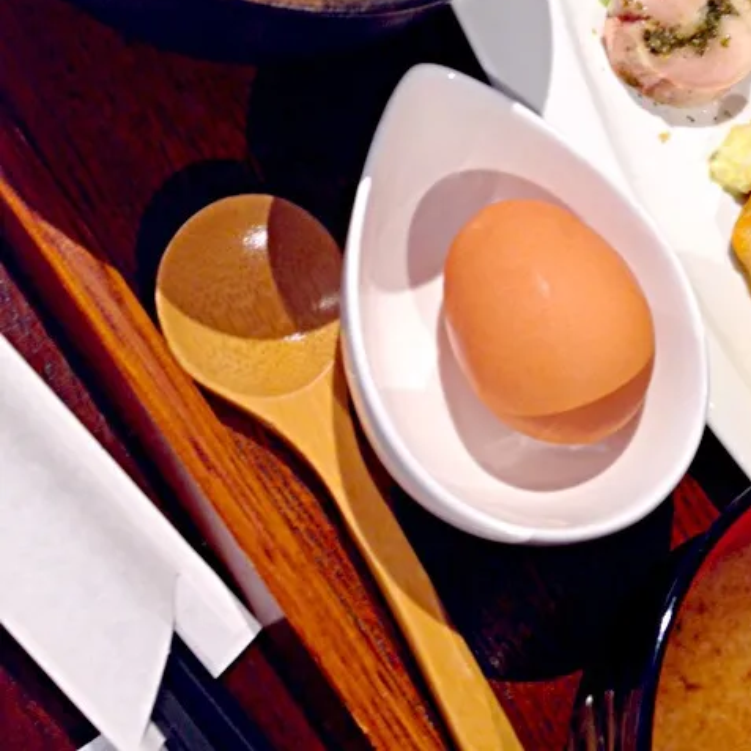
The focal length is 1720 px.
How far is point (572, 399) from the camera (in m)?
0.389
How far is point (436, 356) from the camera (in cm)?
41.1
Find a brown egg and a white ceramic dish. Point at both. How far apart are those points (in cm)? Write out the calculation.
Brown egg: pixel (548, 323), depth ≈ 38.9 cm
White ceramic dish: pixel (413, 350), depth ≈ 40.9 cm
Difference across the image ≈ 3.3 cm
Depth difference = 40.9 - 38.9 = 2.0 cm
Total distance = √(difference across the image² + depth difference²) = √(3.3² + 2.0²) = 3.9 cm
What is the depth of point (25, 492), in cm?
36.1
